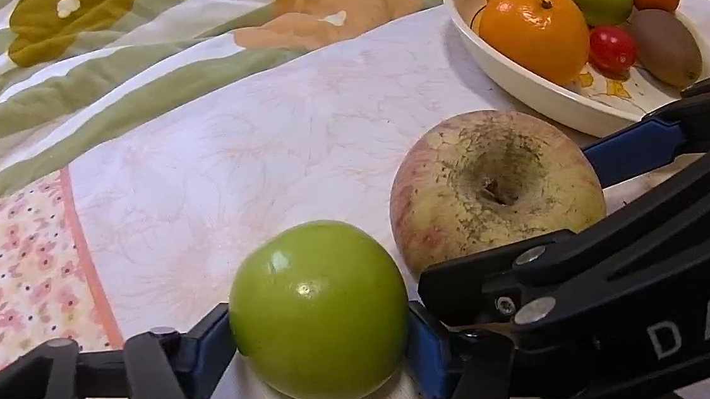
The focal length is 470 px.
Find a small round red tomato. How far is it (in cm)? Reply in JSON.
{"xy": [610, 47], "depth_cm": 23.6}
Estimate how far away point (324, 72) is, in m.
0.265
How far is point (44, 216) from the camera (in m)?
0.211
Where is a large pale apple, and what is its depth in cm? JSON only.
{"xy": [484, 180], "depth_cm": 13.4}
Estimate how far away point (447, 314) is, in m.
0.123
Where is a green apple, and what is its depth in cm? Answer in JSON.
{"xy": [319, 303], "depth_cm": 12.1}
